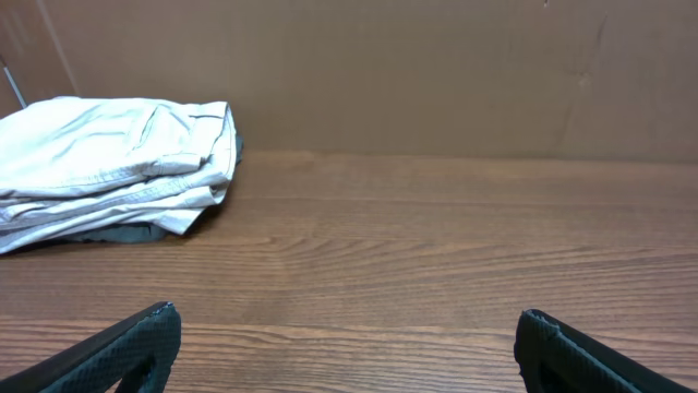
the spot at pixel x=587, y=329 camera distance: 30.7 centimeters
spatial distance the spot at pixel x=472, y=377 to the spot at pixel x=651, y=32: 58.8 centimeters
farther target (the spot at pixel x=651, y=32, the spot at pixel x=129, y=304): the spot at pixel x=651, y=32
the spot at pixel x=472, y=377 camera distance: 26.4 centimeters
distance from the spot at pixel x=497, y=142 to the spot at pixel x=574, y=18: 20.8 centimeters
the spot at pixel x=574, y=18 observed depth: 51.5 centimeters
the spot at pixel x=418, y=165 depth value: 58.5 centimeters
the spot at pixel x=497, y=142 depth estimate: 61.4 centimeters
